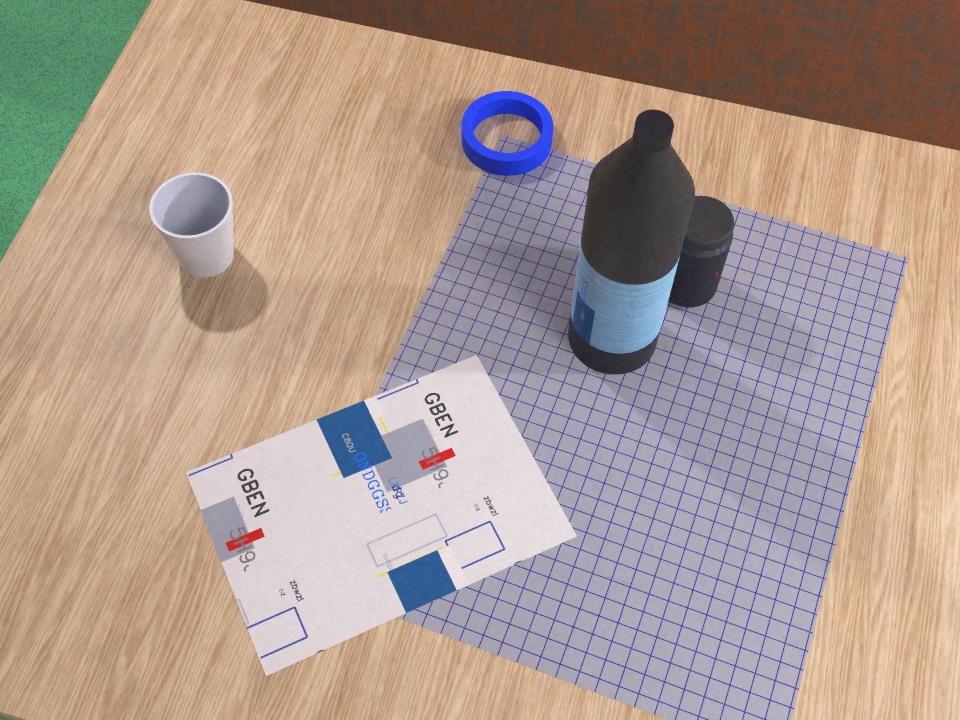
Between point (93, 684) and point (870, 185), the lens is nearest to point (93, 684).
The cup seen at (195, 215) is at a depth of 1.257 m.
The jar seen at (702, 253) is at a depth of 1.163 m.
